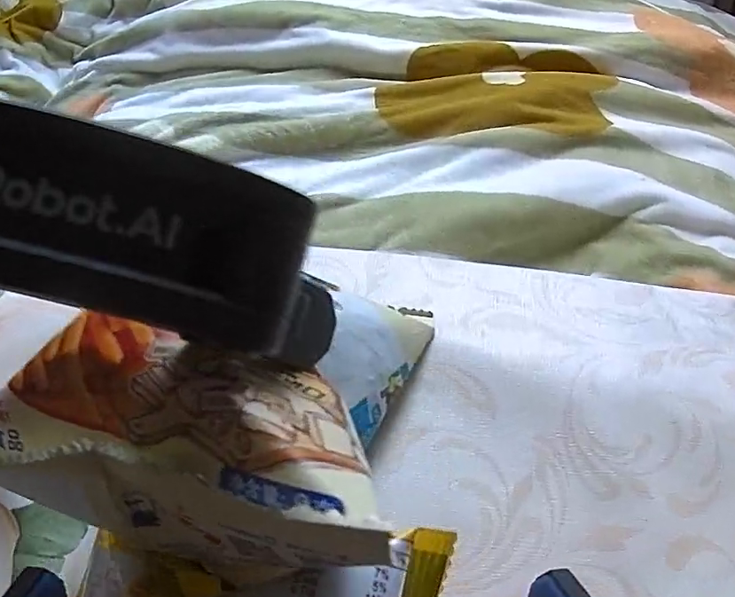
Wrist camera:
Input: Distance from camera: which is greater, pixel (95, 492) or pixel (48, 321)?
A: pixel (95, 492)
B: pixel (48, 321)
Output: B
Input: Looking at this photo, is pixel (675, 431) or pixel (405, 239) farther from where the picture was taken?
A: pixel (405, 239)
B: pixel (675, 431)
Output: A
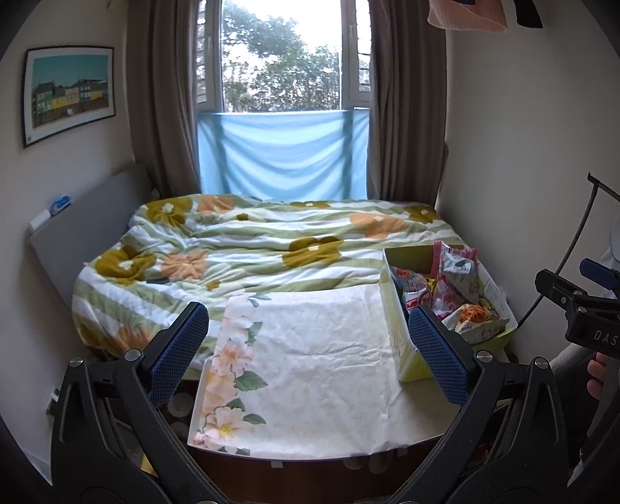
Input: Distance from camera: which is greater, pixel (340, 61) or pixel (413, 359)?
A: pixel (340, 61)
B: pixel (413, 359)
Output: A
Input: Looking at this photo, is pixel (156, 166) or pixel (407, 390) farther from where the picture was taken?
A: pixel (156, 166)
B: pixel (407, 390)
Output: A
